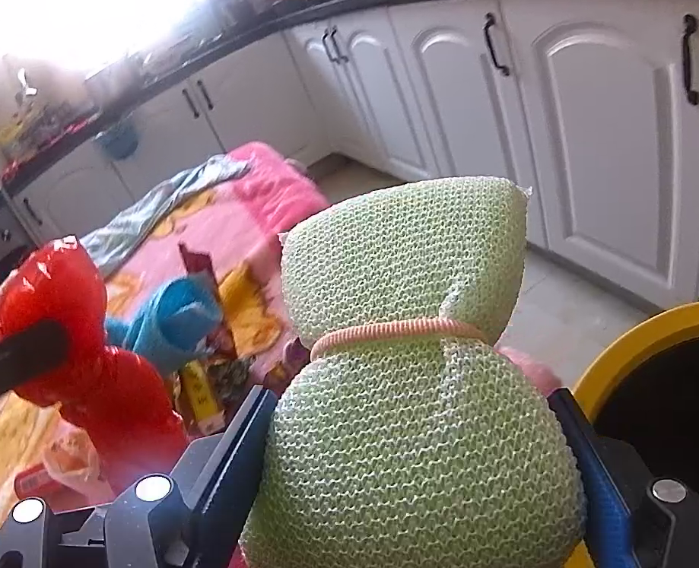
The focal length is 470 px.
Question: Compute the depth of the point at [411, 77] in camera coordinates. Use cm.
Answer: 109.7

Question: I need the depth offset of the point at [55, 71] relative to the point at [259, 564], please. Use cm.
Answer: 158.9

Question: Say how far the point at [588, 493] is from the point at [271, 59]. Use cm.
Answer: 190.8

